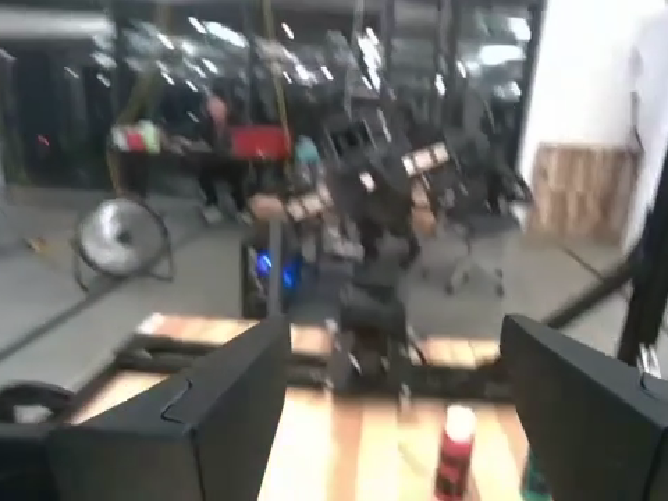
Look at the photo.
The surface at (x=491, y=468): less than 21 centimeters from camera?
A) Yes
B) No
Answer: B)
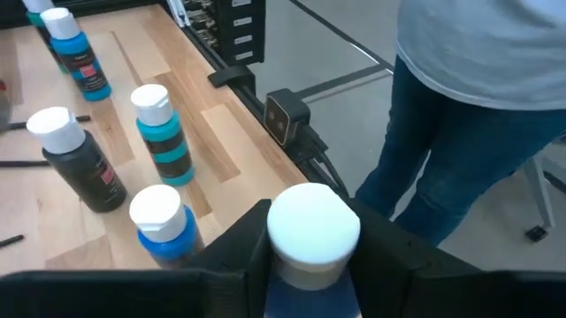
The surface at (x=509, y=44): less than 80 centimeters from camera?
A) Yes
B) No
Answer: A)
